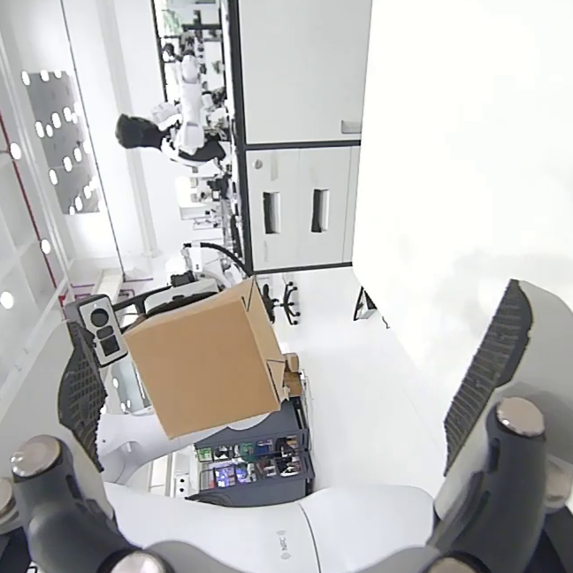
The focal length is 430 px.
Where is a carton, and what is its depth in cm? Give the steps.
Position in the image: (203, 364)
Edges: (192, 303), (237, 421)
Span in pixels = sqrt((237 - 192)**2 + (421 - 303)**2) = 126 px
Real span ~ 8.4 cm
Distance = focal length * real span / span in pixels = 430 * 8.4 / 126 = 28.7 cm
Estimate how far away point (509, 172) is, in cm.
40.9
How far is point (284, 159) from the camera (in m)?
1.06
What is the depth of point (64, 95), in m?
6.08
